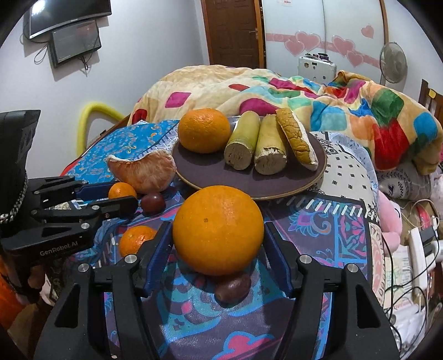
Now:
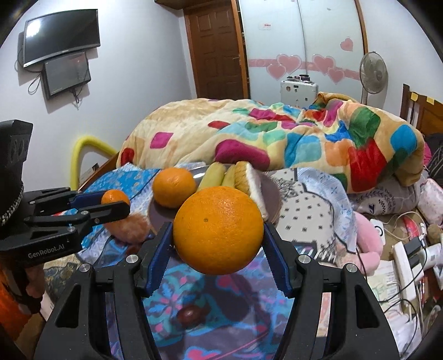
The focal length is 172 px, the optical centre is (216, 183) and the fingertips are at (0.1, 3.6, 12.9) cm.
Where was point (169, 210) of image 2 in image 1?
[197, 156]
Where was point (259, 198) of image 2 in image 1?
[308, 143]
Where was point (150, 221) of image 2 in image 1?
[175, 164]
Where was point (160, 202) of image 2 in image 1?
[187, 144]
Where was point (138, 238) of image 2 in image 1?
[158, 185]
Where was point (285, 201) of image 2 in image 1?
[326, 156]
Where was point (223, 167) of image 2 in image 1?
[257, 117]
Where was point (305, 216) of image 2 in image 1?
[348, 173]
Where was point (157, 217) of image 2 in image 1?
[182, 161]
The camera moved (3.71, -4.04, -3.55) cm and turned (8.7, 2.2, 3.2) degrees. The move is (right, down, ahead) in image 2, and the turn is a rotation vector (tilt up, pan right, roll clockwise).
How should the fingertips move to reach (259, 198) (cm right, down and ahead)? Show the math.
In image 1: (308, 143)
Lens distortion: too large to triangulate
Depth ≈ 20.2 cm
Right of the camera ≈ 5.2 cm
Down from the camera ≈ 1.8 cm
From the fingertips = (right, down, depth) − fingertips = (5.2, 1.8, 20.2) − (0.1, 3.6, 12.9) = (5.1, -1.8, 7.3) cm
Between the fingers? no
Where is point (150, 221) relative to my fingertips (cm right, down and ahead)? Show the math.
In image 1: (175, 164)
Lens distortion: too large to triangulate
Depth ≈ 21.8 cm
Right of the camera ≈ -9.0 cm
Down from the camera ≈ 5.2 cm
From the fingertips = (right, down, depth) − fingertips = (-9.0, 5.2, 21.8) − (0.1, 3.6, 12.9) = (-9.1, 1.6, 8.9) cm
Between the fingers? no
